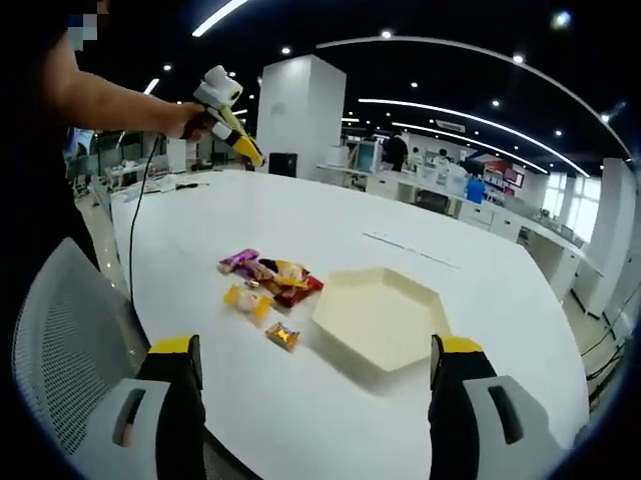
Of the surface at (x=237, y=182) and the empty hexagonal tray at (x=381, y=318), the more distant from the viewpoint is the surface at (x=237, y=182).
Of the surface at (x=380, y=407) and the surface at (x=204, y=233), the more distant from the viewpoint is the surface at (x=204, y=233).
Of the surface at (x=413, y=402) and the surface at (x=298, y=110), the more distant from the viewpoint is the surface at (x=298, y=110).
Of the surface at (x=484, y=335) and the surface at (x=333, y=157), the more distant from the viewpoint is the surface at (x=333, y=157).
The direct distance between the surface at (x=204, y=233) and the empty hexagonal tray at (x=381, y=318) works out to 48.2 cm.
